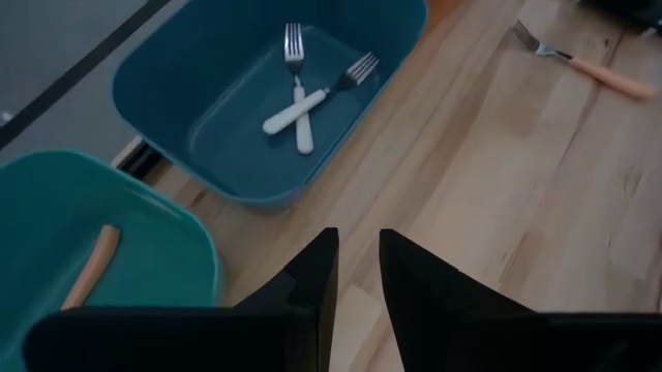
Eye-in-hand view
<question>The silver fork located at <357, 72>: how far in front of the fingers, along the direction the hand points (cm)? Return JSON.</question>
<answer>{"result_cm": 34.3}</answer>
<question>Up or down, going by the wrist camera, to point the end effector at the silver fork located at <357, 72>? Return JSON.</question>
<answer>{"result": "up"}</answer>
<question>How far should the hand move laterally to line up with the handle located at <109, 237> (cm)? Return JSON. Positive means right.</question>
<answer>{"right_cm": -23.8}</answer>
